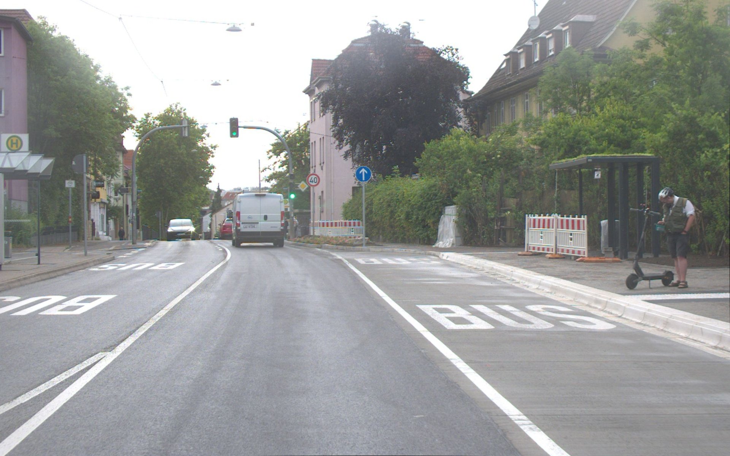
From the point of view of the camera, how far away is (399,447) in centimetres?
855

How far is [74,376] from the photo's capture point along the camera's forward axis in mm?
12071

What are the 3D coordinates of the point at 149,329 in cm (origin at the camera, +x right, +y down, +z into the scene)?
(-267, 132, 1630)

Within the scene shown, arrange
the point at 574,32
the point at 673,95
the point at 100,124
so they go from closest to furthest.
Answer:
the point at 673,95 → the point at 574,32 → the point at 100,124

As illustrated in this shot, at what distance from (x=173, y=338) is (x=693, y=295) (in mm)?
8380

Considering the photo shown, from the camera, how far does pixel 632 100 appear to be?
41422 millimetres

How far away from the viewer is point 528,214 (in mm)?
42462

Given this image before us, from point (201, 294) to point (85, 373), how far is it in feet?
35.0

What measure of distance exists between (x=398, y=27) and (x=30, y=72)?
19.2m

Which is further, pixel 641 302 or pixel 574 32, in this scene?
pixel 574 32

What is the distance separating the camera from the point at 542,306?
65.5 feet

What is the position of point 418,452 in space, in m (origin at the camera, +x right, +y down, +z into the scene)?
(0.36, 1.46, 8.36)

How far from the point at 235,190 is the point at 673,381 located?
41968mm

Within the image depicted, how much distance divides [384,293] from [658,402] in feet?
41.9

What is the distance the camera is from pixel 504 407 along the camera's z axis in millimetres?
10085

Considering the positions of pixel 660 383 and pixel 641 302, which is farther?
pixel 641 302

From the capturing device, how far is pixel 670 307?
17.5 m

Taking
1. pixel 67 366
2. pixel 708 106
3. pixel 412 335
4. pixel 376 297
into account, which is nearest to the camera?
pixel 67 366

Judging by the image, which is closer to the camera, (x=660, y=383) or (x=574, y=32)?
(x=660, y=383)

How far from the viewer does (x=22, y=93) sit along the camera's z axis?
58.4m

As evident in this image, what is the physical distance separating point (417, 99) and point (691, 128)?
105 ft

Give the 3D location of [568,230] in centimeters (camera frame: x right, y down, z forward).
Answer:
(524, 18, 3315)

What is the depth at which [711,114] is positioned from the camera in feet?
112
